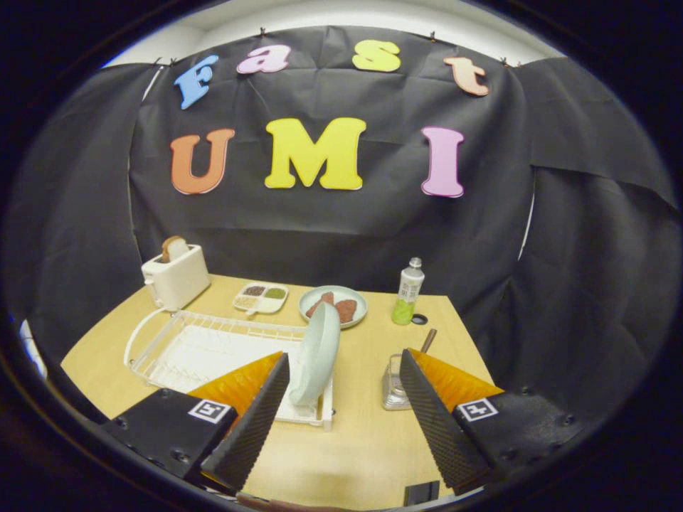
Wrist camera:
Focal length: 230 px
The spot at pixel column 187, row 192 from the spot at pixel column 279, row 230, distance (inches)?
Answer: 17.5
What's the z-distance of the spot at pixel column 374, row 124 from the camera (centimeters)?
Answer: 66.0
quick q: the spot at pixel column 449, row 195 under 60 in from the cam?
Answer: yes
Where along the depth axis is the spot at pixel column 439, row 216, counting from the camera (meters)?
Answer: 0.771
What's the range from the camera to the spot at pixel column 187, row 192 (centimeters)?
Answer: 73.1
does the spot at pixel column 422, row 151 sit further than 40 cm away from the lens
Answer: yes
